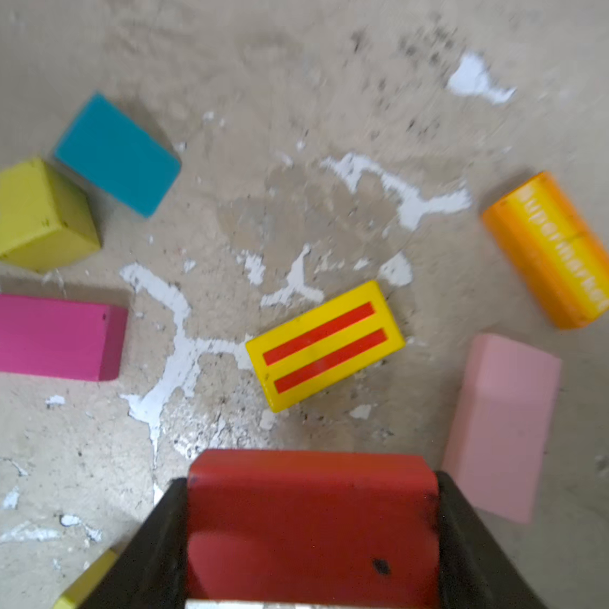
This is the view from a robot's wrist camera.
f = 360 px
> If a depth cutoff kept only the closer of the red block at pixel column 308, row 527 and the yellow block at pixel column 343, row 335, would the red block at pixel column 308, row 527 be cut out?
No.
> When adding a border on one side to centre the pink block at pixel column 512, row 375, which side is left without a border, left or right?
Left.
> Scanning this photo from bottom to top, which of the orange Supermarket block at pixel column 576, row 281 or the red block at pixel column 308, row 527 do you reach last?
The orange Supermarket block.
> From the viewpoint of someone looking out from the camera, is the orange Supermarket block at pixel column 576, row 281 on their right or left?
Right.
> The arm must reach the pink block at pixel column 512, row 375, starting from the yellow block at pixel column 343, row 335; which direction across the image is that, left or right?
Right.
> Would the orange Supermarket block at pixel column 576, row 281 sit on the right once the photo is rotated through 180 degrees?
No.
